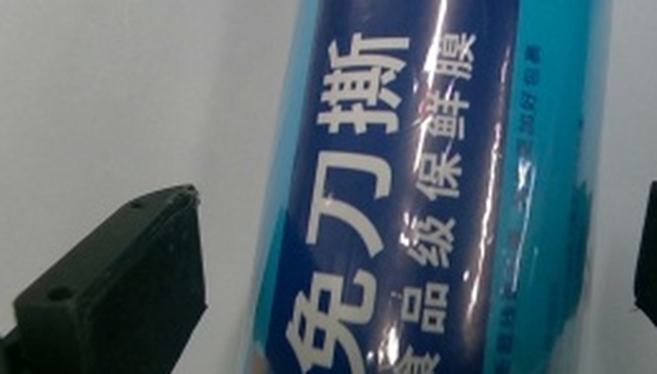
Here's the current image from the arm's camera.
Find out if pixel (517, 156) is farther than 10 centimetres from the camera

no

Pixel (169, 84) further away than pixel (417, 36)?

yes

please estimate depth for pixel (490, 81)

7.7 centimetres

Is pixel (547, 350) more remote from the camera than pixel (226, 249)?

no

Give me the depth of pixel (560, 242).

7.8 centimetres

